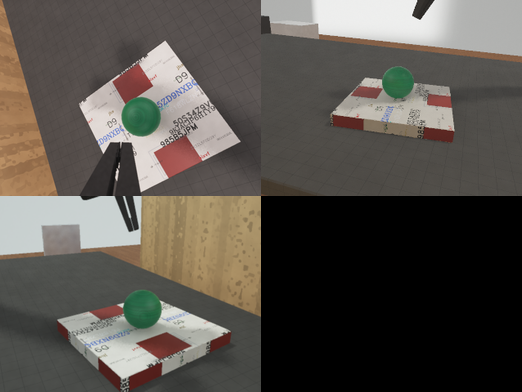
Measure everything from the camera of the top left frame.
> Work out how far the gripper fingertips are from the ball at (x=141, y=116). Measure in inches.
Distance is 4.0in.
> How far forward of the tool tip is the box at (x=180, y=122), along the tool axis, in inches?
Still 5.5in.
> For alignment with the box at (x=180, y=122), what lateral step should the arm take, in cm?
9.5cm to the right to line up with the box at (x=180, y=122).
